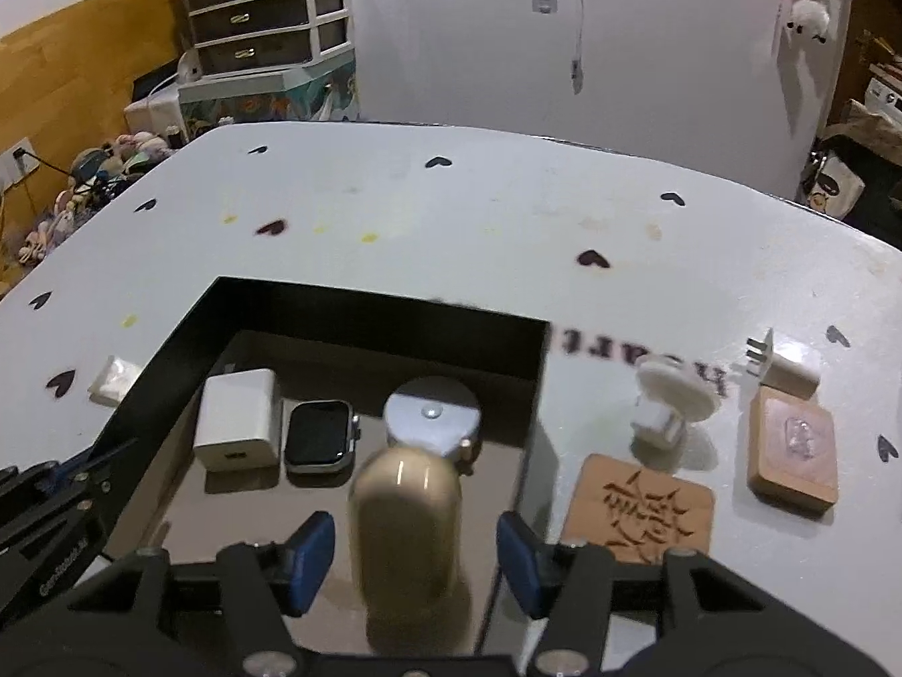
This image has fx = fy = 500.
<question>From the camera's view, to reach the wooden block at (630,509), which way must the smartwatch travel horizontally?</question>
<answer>right</answer>
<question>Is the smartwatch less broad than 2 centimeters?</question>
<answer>nope</answer>
